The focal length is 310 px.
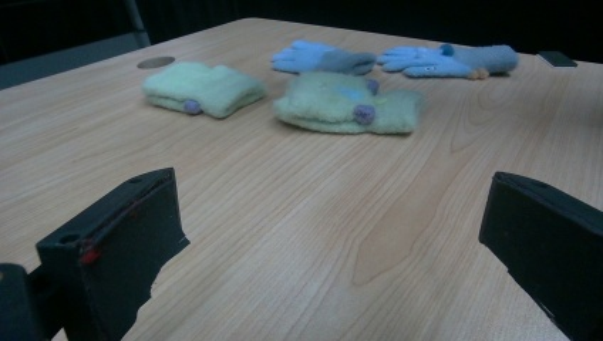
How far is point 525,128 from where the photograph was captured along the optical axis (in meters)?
0.235

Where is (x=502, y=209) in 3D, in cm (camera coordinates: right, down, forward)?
(5.3, 1.0, 8.1)

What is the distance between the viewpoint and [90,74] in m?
0.396

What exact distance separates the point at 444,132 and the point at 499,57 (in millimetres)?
146

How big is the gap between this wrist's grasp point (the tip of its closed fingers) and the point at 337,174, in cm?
9.3

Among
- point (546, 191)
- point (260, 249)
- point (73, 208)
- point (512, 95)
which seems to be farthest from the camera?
point (512, 95)

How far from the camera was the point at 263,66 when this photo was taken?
0.378 m

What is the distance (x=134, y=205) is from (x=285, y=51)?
0.361m

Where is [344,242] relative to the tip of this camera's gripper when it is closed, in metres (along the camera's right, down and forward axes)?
(0.013, 0.030, 0.047)

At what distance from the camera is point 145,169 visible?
8.73 inches

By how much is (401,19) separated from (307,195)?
42.7 centimetres

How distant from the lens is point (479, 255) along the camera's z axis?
15.0 cm

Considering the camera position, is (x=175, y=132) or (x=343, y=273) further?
(x=175, y=132)

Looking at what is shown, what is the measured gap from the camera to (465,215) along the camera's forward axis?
17.0 cm

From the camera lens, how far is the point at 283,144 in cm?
23.7

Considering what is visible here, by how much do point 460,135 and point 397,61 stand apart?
142mm

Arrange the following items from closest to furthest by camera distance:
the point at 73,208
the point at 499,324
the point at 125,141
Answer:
the point at 499,324
the point at 73,208
the point at 125,141

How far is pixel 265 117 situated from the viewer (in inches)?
10.74

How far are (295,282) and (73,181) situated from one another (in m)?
0.179

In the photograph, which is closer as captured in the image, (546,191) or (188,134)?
(546,191)

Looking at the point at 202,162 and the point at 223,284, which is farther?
the point at 202,162

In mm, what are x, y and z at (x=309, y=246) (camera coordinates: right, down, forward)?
(4, 39, 160)

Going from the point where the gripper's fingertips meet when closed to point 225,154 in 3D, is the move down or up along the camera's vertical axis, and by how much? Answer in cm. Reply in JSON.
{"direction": "up", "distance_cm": 2.0}

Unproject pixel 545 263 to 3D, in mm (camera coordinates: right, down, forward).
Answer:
(56, 21, 70)

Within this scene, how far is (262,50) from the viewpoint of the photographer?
0.426 m

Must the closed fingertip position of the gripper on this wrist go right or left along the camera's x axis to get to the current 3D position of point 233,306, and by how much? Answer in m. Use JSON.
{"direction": "left", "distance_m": 0.039}

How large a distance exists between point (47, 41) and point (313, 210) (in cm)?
181.7
